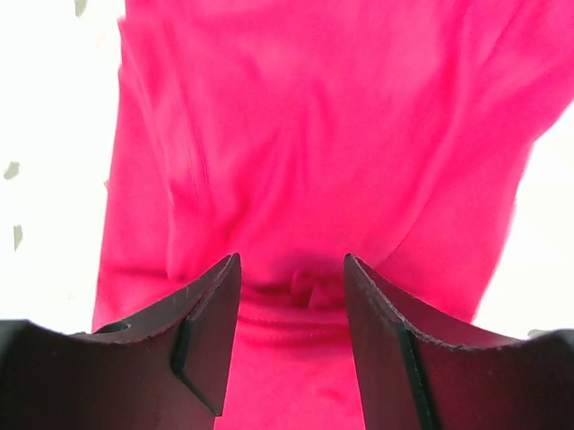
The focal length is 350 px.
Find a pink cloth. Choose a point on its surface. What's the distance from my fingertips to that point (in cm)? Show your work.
Where the fingertips would meet: pixel (290, 263), depth ~ 14.9 cm
Pink cloth: pixel (298, 133), depth ~ 17.8 cm
Ahead = object depth - fingertip depth = 17.8 - 14.9 = 2.9 cm
Right of the fingertips ~ 0.3 cm
Down from the fingertips ~ -6.1 cm
Total distance = sqrt(ahead**2 + right**2 + down**2) = sqrt(2.9**2 + 0.3**2 + (-6.1)**2) = 6.8 cm
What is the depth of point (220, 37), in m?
0.17
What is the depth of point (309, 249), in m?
0.18
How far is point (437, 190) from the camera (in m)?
0.17
